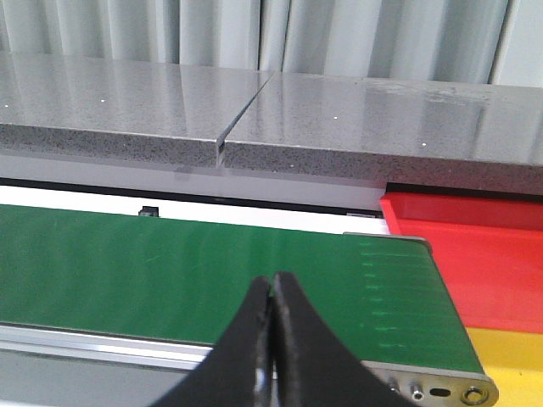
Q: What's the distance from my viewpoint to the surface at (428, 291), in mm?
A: about 316 millimetres
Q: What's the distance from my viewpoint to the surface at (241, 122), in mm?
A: about 620 millimetres
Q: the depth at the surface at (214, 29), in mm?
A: about 1096 millimetres
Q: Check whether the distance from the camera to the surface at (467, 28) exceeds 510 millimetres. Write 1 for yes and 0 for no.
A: 1
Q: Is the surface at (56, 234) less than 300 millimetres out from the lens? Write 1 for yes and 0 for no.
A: 0
